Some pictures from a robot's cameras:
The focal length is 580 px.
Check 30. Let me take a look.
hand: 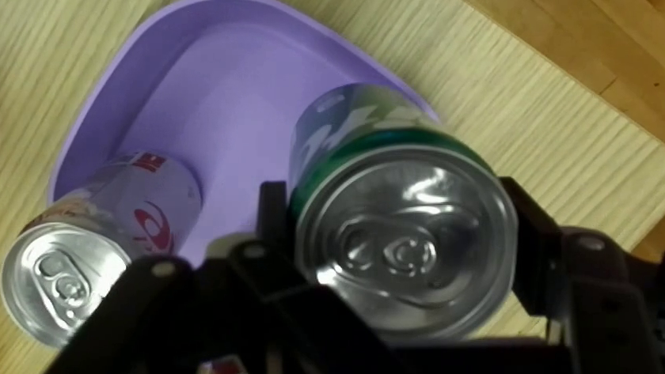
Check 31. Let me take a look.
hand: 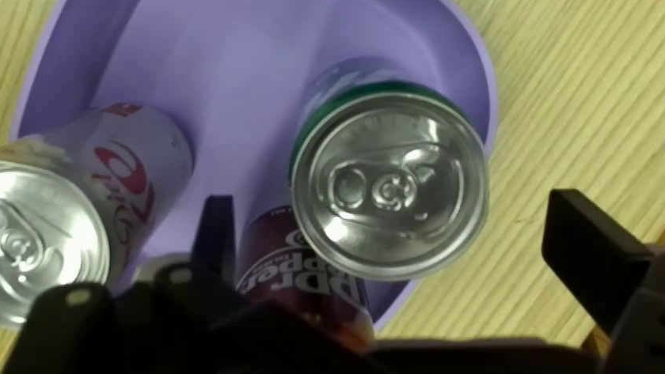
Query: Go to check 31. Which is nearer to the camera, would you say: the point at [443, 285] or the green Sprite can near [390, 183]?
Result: The green Sprite can near [390, 183].
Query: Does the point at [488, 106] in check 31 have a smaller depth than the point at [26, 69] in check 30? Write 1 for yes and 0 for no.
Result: 1
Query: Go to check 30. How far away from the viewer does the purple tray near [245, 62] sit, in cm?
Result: 29.7 cm.
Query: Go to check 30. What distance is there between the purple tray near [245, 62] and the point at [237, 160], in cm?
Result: 5.4 cm.
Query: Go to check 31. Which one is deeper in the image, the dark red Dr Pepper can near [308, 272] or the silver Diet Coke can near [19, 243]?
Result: The dark red Dr Pepper can.
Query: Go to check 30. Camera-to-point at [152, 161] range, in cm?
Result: 28.0 cm.
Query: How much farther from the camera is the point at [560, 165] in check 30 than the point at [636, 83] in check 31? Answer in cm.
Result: 5.3 cm.
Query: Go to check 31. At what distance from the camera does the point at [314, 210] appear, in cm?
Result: 16.4 cm.
